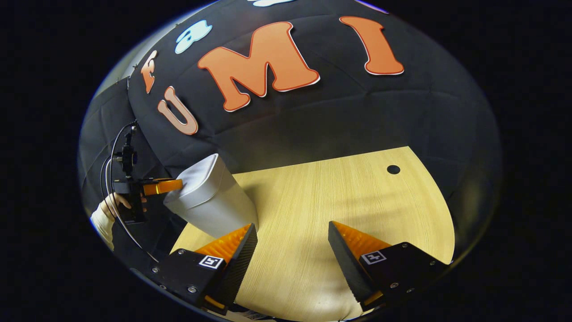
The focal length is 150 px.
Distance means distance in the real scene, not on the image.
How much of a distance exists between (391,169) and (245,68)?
73.1 cm

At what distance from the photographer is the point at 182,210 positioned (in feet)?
1.135

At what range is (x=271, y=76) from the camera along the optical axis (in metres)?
0.411

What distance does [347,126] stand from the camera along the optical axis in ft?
1.769

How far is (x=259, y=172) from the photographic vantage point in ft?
2.775

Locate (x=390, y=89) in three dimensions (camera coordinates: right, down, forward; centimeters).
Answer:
(39.8, -33.2, 36.5)

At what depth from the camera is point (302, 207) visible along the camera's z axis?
0.536 metres

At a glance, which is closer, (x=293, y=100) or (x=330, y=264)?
(x=330, y=264)

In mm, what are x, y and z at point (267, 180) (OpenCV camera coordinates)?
(-101, 91, 761)

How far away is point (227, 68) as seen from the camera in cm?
38.4

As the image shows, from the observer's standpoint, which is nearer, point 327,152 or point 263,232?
point 263,232

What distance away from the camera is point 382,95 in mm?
397

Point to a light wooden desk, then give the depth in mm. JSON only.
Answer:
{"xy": [321, 201], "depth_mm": 522}

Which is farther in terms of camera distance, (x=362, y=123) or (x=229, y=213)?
(x=362, y=123)

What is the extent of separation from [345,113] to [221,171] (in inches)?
20.01

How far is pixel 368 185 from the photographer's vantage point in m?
0.492

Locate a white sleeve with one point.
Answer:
[102,223]

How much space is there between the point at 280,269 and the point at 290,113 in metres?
0.618

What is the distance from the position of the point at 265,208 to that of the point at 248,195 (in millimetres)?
157
